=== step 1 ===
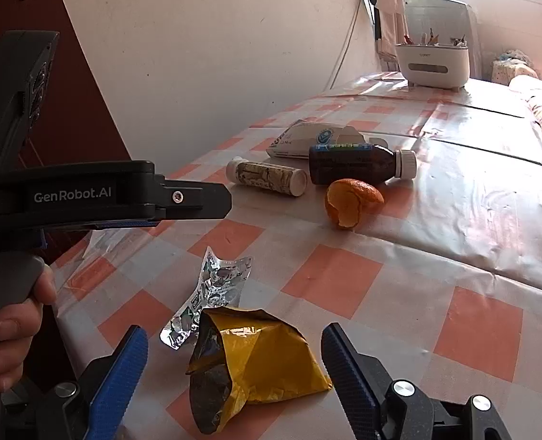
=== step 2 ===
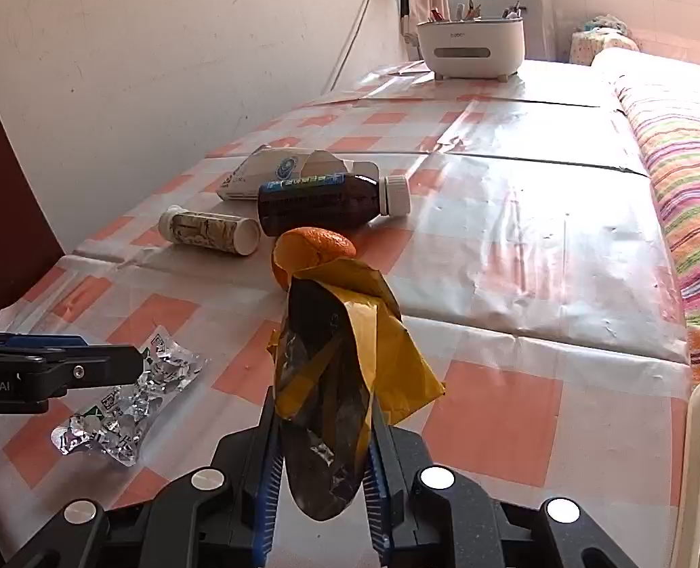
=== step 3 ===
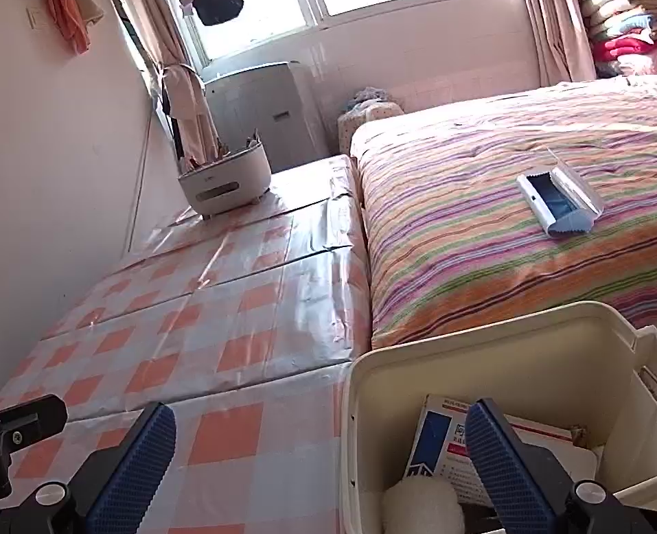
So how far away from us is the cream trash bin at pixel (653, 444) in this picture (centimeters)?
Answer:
19.9 centimetres
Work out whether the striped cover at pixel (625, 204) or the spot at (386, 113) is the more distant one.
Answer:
The spot at (386, 113)
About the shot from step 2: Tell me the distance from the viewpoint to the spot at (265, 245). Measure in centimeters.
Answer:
32.3 centimetres
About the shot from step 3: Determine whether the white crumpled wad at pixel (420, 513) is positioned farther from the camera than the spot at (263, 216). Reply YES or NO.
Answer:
NO
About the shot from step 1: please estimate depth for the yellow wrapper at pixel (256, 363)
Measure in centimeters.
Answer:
11.9 centimetres
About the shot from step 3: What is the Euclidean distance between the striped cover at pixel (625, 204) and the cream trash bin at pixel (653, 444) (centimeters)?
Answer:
29.2 centimetres
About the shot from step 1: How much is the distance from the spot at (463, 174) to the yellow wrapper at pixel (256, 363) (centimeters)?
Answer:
30.1 centimetres
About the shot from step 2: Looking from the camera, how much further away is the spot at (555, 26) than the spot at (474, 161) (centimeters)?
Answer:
140.8 centimetres
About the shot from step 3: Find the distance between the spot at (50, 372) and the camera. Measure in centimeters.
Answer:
49.3 centimetres
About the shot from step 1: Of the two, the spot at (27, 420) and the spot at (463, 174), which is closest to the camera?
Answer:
The spot at (27, 420)
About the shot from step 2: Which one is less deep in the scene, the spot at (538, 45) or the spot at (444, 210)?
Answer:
The spot at (444, 210)
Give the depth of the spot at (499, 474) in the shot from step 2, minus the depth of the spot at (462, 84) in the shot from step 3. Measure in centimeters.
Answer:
-239.5 centimetres
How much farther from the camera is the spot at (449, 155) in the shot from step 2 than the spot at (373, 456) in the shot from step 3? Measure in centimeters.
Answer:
12.9 centimetres
